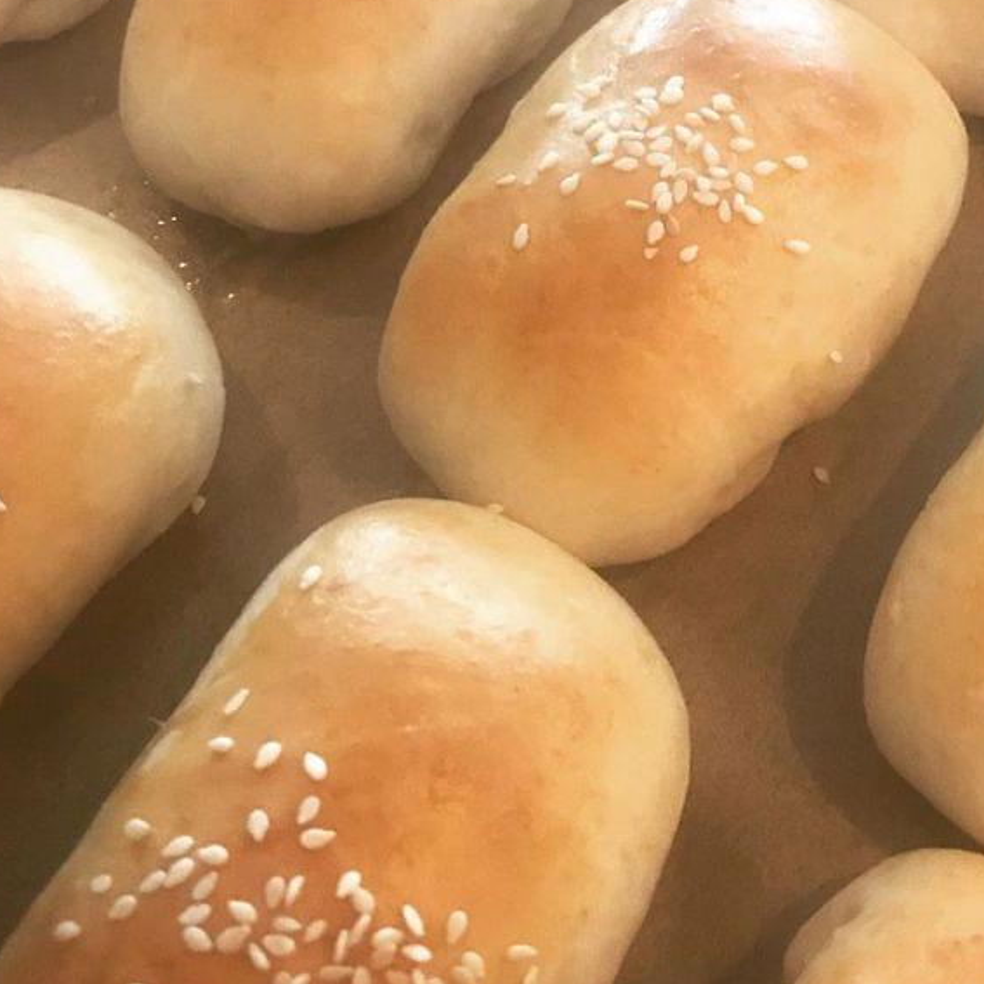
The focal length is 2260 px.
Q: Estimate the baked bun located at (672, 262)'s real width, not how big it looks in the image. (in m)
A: Just about 0.054 m.
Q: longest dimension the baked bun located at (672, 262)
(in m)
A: I make the baked bun located at (672, 262) about 0.078 m.
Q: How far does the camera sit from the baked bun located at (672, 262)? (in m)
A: Approximately 0.277 m.
